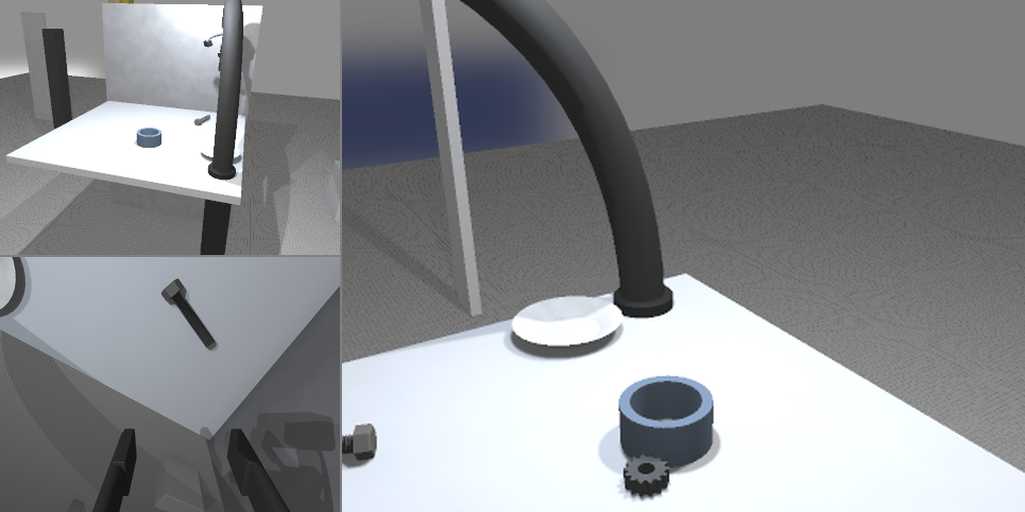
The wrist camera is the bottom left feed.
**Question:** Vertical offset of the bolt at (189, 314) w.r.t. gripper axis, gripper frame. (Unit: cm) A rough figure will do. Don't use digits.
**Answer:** Up: eight centimetres

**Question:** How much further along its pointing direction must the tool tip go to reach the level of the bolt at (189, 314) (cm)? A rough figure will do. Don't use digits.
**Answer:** Twenty-three centimetres

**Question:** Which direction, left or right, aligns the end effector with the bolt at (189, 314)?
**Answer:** Right

